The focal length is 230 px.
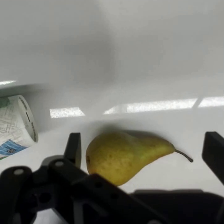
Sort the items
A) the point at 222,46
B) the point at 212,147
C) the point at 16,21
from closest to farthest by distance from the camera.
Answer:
the point at 212,147
the point at 16,21
the point at 222,46

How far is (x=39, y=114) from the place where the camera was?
0.29m

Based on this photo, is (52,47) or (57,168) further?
(52,47)

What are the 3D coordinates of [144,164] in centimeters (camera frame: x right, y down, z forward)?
(4.0, 6.4, 28.0)

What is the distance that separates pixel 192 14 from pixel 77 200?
0.27 m

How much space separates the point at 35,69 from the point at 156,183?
22.9cm

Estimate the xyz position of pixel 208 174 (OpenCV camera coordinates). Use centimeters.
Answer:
(13.8, 9.0, 33.4)

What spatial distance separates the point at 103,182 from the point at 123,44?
220mm

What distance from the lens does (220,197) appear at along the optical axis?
96 millimetres

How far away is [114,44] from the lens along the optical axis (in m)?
0.28

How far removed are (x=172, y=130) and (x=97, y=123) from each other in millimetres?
103

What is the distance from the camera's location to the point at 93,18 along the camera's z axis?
272 mm

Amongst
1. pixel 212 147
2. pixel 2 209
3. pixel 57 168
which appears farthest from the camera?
pixel 212 147

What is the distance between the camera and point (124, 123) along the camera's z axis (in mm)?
306

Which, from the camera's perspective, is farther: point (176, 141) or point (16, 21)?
point (176, 141)

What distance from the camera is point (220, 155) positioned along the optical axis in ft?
0.46

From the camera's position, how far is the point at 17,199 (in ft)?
0.29

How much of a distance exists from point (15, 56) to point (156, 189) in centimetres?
26.8

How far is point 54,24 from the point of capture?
0.885 ft

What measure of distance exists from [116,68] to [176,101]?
0.295 ft

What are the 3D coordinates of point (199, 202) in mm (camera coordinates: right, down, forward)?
(34, 36, 91)

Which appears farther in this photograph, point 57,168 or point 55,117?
point 55,117

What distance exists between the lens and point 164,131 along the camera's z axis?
0.31 metres
